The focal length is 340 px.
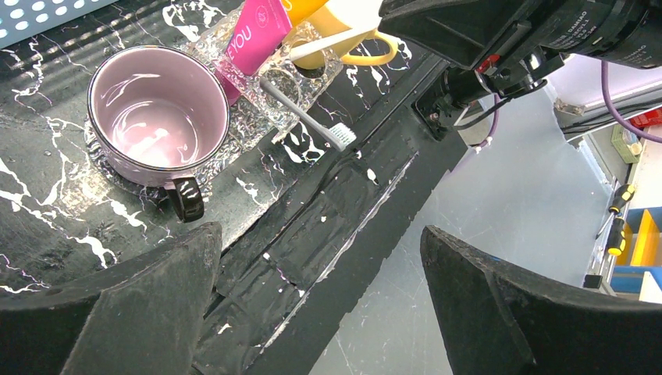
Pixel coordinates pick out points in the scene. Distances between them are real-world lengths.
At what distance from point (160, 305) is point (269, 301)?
25.3 cm

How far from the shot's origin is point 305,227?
1.215 ft

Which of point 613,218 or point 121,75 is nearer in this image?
point 121,75

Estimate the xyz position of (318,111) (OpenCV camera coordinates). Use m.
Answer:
(-0.007, -0.094, 0.400)

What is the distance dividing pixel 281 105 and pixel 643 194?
3246mm

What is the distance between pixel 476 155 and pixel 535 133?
0.201 m

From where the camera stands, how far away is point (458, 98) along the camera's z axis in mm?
504

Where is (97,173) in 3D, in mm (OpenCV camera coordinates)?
(-189, -14, 277)

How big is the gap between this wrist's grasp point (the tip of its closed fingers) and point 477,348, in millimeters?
76

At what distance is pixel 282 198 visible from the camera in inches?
14.20

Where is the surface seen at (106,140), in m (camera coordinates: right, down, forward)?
(-0.134, -0.031, 0.206)

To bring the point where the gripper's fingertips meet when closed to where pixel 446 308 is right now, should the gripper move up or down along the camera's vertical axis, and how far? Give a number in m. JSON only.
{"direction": "down", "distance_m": 0.024}

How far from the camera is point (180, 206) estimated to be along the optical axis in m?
0.243

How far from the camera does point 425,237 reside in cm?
14.6

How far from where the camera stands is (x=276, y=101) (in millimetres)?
279

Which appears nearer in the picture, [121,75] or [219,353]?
[121,75]

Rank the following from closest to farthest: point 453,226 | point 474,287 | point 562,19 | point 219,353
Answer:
point 474,287 < point 562,19 < point 219,353 < point 453,226

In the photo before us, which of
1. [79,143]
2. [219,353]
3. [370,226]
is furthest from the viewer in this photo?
[370,226]

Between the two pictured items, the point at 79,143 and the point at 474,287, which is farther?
the point at 79,143

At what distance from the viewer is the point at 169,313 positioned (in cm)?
10.0

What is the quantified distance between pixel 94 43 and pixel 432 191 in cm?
41.8

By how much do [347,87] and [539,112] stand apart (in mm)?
462

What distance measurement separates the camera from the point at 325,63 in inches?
12.40

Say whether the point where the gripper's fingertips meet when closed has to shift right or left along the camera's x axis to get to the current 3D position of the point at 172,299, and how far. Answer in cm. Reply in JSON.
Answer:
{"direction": "left", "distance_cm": 4.4}

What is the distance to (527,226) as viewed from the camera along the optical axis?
578mm

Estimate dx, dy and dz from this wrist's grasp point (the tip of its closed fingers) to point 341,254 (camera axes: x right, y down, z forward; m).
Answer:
(0.021, 0.054, 0.234)

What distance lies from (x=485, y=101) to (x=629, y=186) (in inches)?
18.69
